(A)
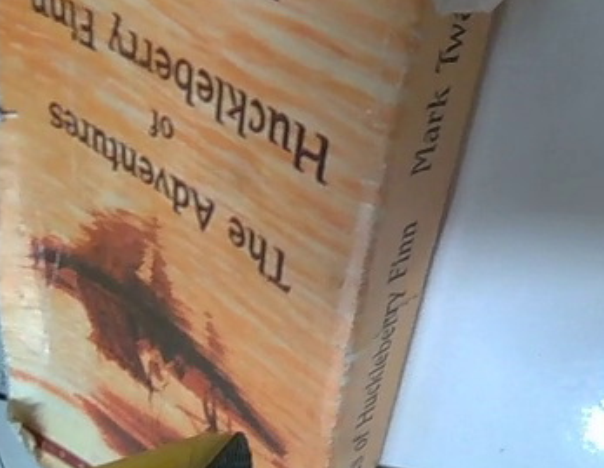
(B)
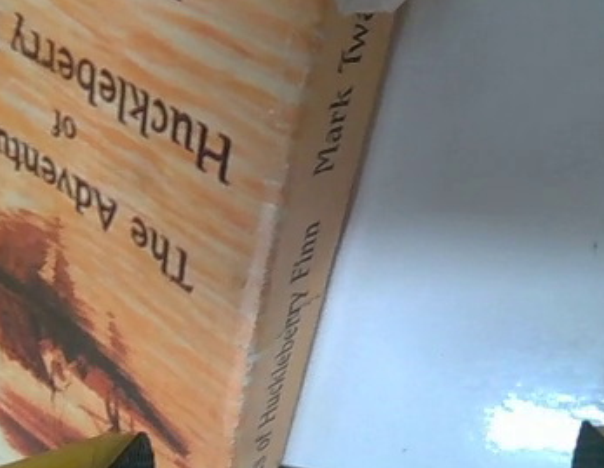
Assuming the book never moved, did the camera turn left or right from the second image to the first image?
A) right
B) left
B) left
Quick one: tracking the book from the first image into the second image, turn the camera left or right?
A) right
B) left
B) left
